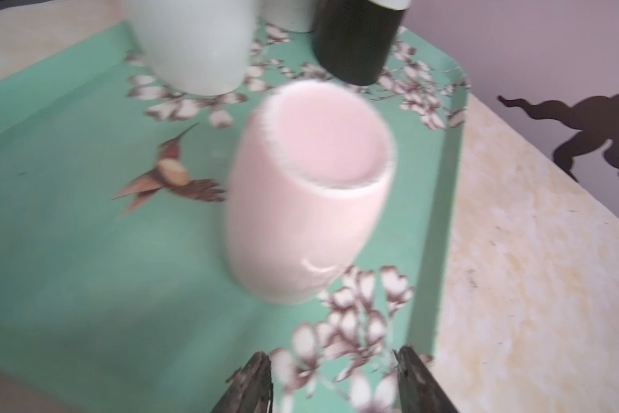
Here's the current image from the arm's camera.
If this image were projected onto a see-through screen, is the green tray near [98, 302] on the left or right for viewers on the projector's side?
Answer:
Left
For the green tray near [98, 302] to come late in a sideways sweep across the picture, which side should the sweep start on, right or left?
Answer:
Right
